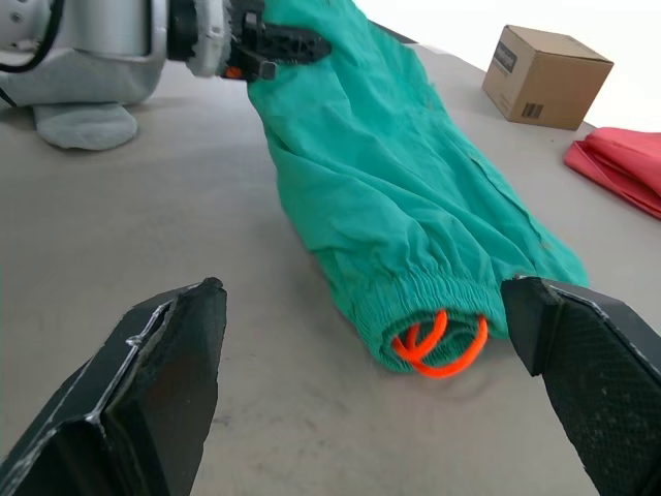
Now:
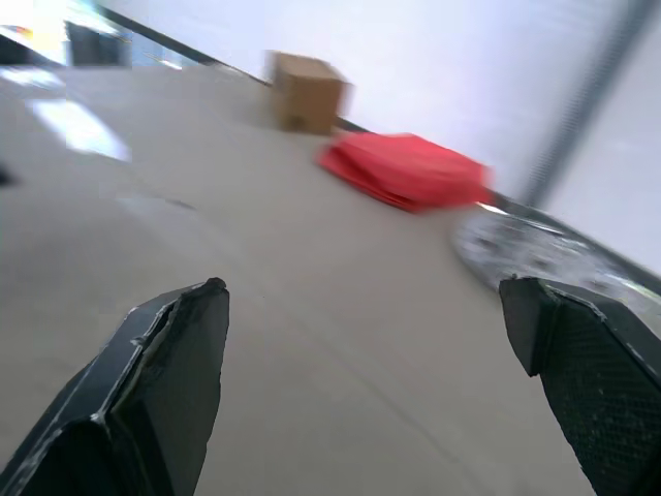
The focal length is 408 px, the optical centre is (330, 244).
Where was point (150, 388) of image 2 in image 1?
on the gripper
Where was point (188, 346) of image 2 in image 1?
on the gripper
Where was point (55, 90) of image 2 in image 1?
hidden
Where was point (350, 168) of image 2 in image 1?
[610, 172]
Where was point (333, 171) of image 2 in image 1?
[588, 173]
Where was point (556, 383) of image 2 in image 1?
on the gripper
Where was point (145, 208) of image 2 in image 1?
hidden
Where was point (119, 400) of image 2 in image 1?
on the gripper
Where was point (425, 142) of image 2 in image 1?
out of view
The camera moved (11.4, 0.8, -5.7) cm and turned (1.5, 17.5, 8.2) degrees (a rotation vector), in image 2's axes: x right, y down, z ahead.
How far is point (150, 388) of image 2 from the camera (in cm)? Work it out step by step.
Match in image 1: it moves with the camera, so can't triangulate
Depth: about 6.0 cm
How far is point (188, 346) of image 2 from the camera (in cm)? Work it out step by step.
Match in image 1: it moves with the camera, so can't triangulate
Depth: about 7.3 cm
